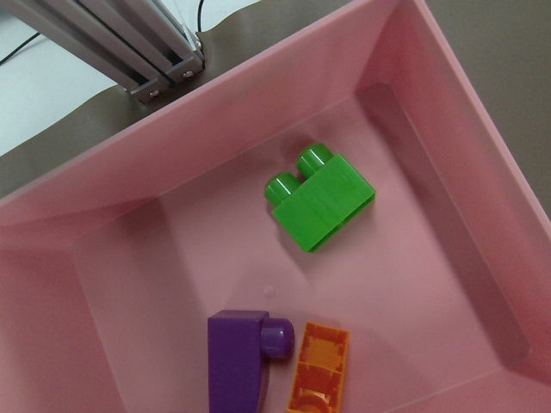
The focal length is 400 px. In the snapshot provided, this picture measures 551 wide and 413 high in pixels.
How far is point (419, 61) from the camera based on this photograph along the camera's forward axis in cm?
23.1

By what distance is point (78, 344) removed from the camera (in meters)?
0.312

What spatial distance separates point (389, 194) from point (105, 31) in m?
0.221

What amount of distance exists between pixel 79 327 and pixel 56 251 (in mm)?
67

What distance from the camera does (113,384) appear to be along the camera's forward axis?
1.065 ft

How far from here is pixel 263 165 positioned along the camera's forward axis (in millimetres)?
319

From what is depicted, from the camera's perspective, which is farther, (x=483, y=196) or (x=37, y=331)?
(x=37, y=331)

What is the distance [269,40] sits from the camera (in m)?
0.328

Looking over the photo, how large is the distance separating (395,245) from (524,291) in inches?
3.32

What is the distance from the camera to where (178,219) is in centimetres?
33.0

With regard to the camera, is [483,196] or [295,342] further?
[295,342]

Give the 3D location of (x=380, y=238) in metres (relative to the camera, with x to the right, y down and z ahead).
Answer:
(0.077, 0.025, 0.294)

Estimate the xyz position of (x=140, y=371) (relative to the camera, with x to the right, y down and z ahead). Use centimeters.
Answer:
(-11.1, 13.6, 32.5)

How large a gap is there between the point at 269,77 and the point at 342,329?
17.8cm

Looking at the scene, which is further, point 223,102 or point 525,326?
point 525,326

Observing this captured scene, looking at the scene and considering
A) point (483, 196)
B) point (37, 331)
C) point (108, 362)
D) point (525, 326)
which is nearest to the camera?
point (483, 196)

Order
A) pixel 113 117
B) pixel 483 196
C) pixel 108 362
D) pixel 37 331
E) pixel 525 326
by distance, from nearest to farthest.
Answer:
1. pixel 483 196
2. pixel 525 326
3. pixel 37 331
4. pixel 108 362
5. pixel 113 117

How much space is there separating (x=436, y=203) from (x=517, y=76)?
0.356 feet

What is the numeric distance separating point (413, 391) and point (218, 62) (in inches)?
11.64

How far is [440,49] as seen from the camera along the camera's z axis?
0.199 meters

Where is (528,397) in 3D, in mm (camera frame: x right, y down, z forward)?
(147, 113, 231)

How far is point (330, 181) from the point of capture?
27.3cm

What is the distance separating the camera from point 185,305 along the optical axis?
322 mm
